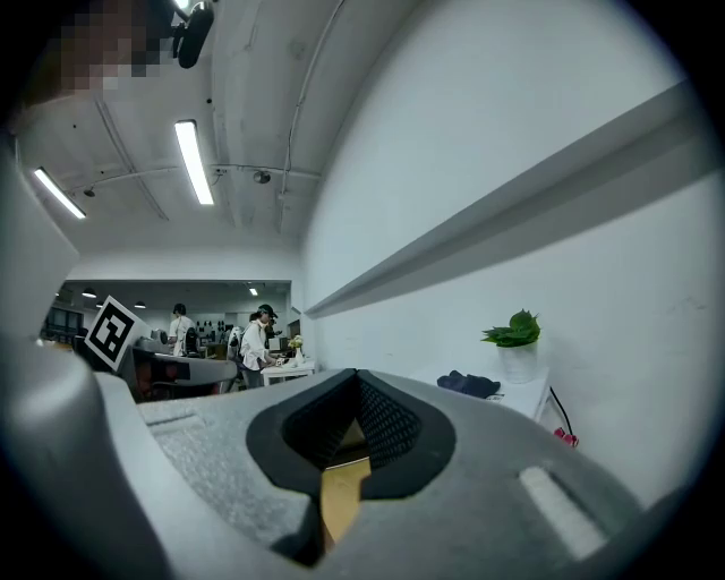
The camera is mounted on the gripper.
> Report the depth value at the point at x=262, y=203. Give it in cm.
240.7 centimetres
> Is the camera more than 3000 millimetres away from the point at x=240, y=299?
Yes
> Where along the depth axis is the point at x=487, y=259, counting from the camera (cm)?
50.3 centimetres
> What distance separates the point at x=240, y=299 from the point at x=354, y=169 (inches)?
184.2 inches
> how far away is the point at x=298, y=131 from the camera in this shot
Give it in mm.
1339 millimetres
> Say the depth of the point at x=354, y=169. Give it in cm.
109.6 centimetres
